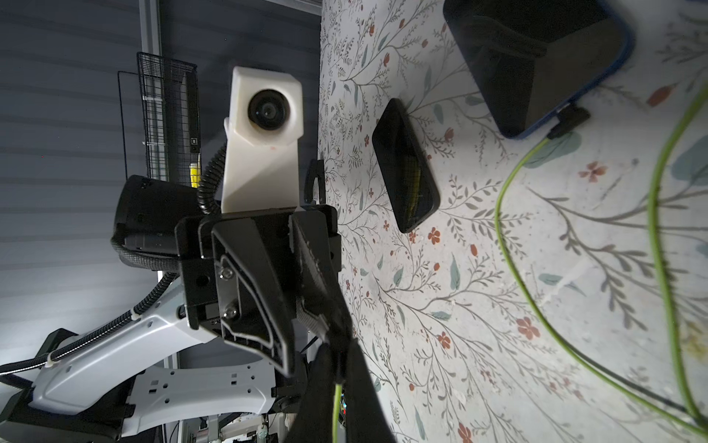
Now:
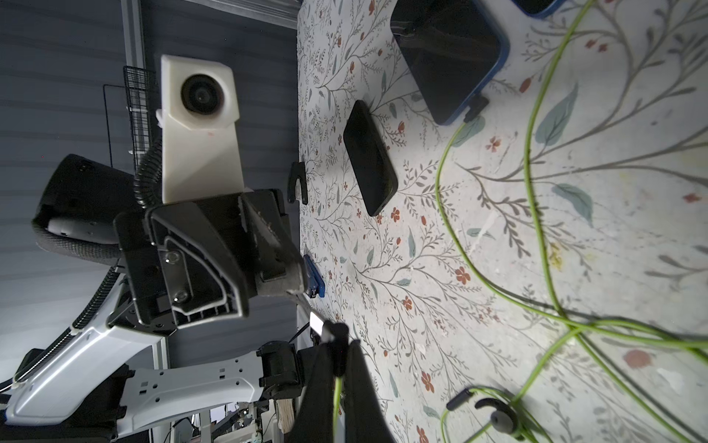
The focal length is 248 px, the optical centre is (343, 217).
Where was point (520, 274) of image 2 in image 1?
[625, 350]
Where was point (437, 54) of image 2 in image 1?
[510, 48]
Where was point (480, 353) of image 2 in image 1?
[548, 429]
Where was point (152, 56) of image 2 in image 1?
[169, 42]
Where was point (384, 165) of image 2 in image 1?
[422, 177]
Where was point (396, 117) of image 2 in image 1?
[442, 122]
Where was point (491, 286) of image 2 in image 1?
[573, 353]
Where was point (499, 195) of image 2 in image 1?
[596, 239]
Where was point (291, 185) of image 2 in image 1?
[308, 184]
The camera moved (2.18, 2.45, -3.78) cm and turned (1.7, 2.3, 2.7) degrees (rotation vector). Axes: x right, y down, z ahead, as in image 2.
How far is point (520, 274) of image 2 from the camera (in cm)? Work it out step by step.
In image 1: (625, 350)
Lens distortion: small, but non-square pixels can throw off triangulation
Estimated depth ≈ 16.9 cm
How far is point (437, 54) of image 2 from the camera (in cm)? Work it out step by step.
In image 1: (510, 48)
Lens distortion: small, but non-square pixels can throw off triangulation
Estimated depth ≈ 21.8 cm
